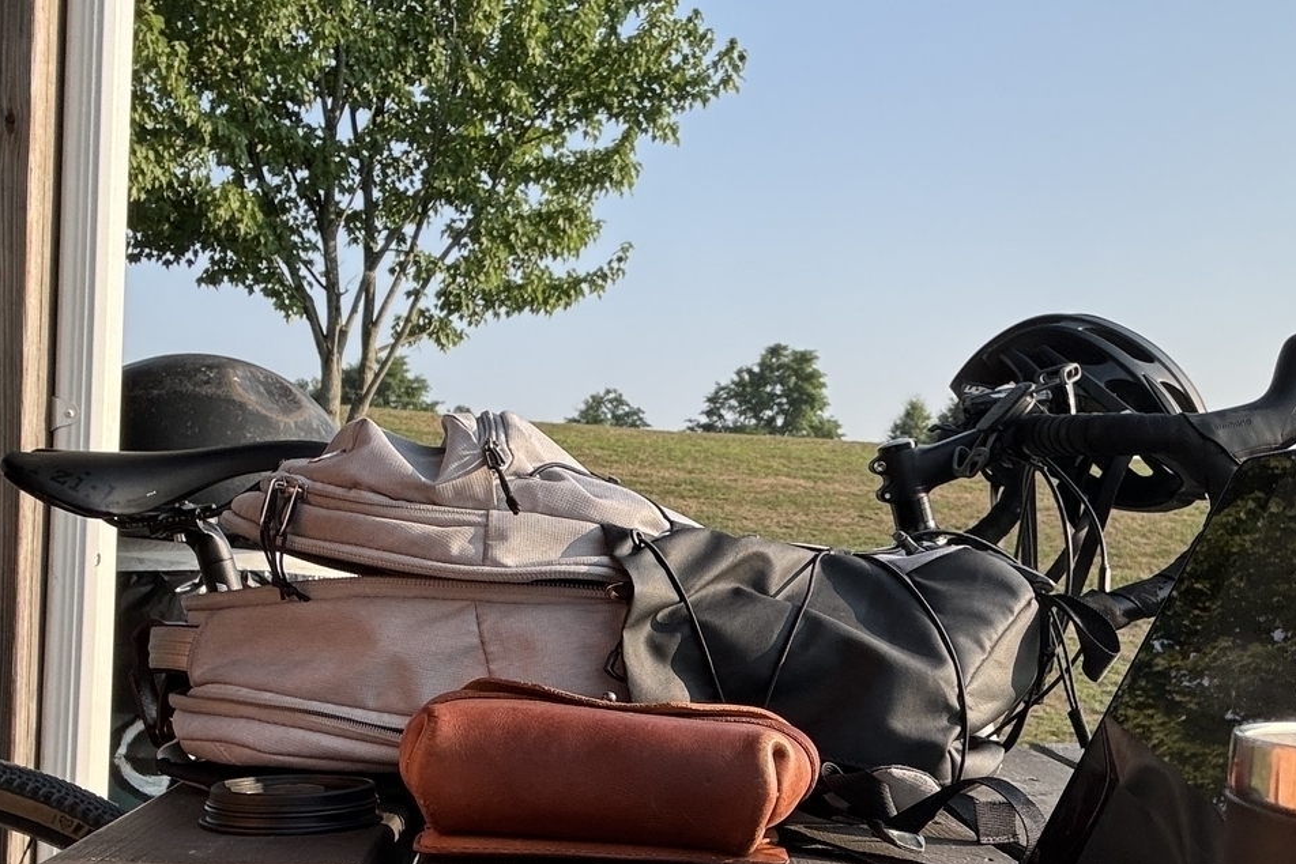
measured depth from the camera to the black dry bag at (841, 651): 998 mm
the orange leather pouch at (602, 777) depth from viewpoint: 793 mm
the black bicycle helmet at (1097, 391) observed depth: 1370 mm
